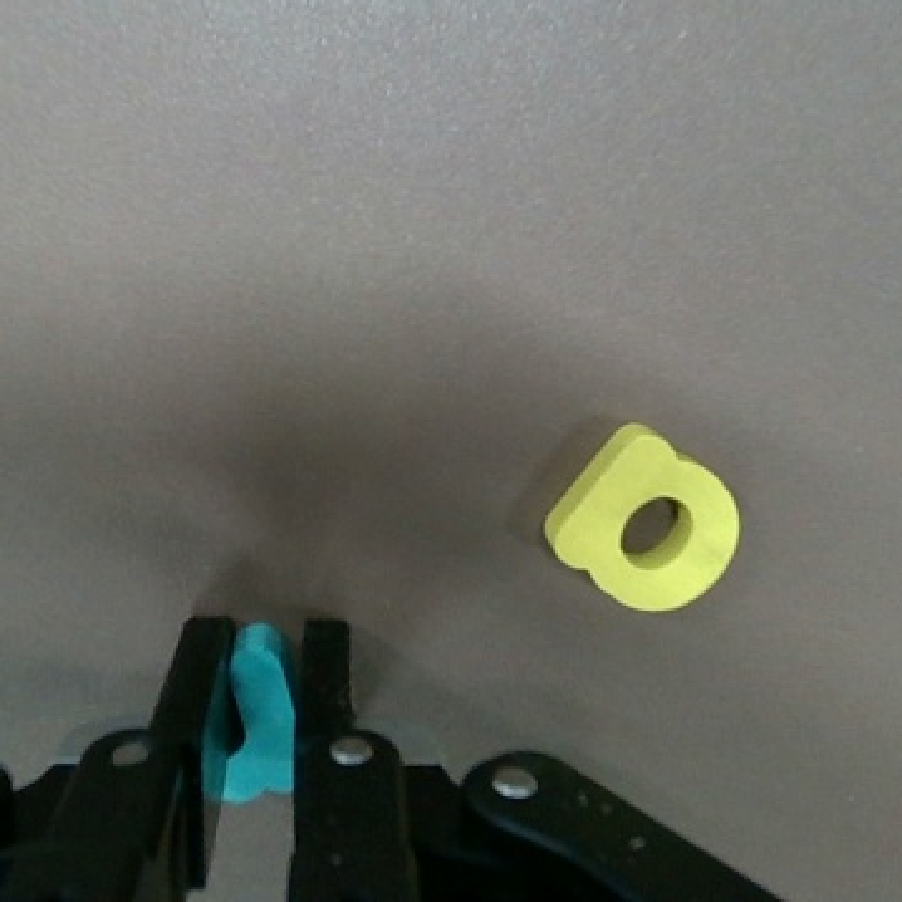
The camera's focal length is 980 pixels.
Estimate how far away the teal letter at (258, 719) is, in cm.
14.9
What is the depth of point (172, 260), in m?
0.145
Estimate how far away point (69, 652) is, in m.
0.155
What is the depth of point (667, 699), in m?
0.157
